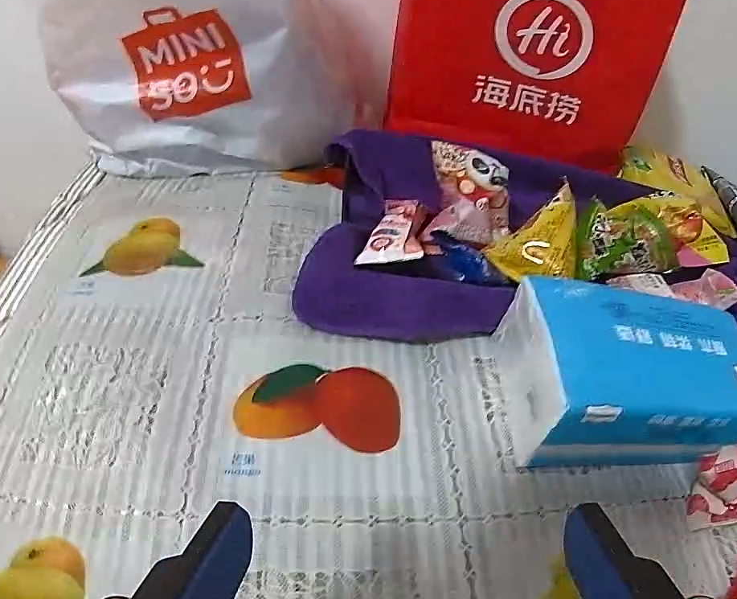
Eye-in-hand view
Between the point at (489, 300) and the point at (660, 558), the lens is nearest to the point at (660, 558).
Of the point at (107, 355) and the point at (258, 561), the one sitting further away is the point at (107, 355).
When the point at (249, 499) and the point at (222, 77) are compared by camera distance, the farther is the point at (222, 77).
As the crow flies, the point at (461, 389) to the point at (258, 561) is 13.7 centimetres.
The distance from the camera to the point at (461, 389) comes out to 25.6 centimetres.
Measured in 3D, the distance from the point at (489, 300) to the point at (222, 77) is 25.6 centimetres.
